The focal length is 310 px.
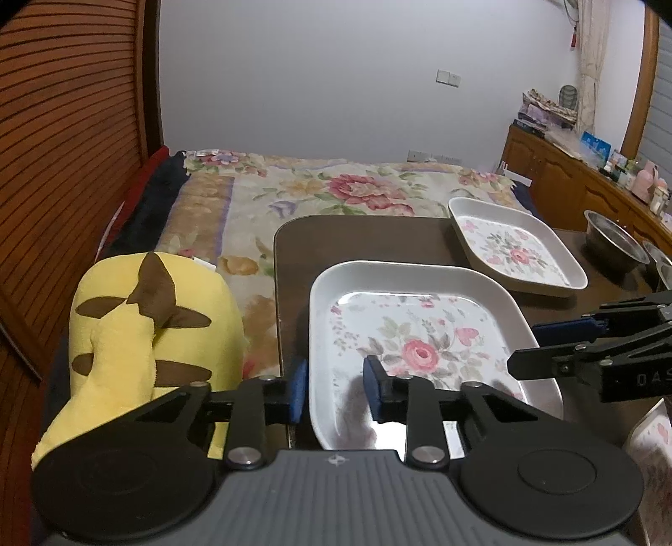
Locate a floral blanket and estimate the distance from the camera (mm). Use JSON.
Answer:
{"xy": [336, 185], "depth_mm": 1009}

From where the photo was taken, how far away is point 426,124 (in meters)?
1.798

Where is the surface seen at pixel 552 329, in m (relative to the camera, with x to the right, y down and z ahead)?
(0.150, 0.026, 0.186)

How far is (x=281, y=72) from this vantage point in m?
1.458

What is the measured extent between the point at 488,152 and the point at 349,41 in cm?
125.8

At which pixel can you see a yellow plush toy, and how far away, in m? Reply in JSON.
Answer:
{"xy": [147, 336], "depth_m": 0.236}

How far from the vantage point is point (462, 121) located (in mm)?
1789

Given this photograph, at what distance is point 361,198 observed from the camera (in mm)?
950

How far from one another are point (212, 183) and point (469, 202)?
2.597 feet

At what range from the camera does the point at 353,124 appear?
68.82 inches

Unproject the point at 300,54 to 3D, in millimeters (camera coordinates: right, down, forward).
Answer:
(-234, -1363, 1401)

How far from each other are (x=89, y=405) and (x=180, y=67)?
76.89 inches

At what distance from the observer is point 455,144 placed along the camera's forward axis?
75.03 inches

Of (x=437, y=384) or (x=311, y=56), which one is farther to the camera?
(x=311, y=56)

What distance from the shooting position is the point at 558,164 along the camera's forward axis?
1.439 m

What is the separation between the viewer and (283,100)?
158.1 centimetres

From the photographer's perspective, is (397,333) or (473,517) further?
(397,333)

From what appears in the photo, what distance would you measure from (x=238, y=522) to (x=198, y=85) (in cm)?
203.4

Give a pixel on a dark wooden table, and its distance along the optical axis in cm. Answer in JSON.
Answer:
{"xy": [294, 244], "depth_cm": 26.9}

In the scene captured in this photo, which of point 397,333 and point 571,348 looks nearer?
point 571,348
